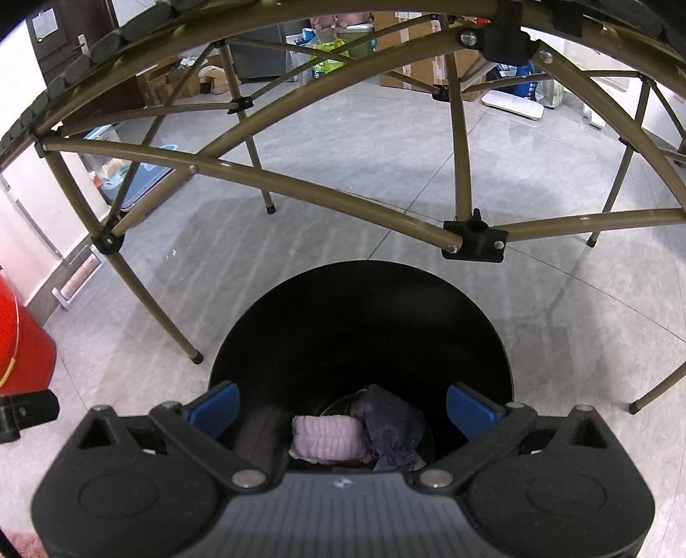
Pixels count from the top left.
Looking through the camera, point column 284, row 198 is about 0.80 m away.
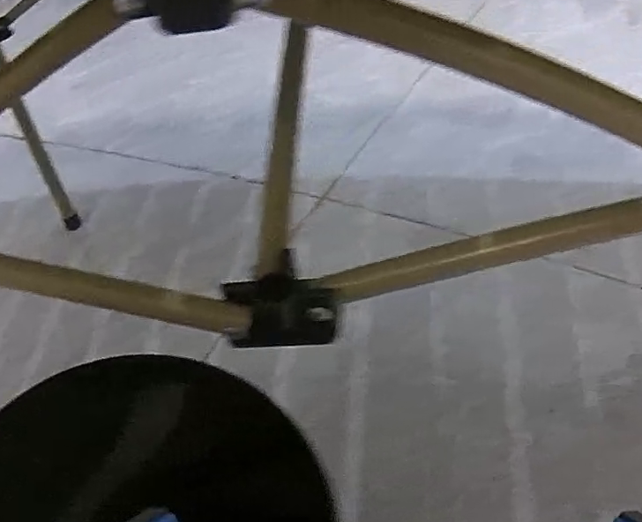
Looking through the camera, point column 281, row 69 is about 0.33 m away.
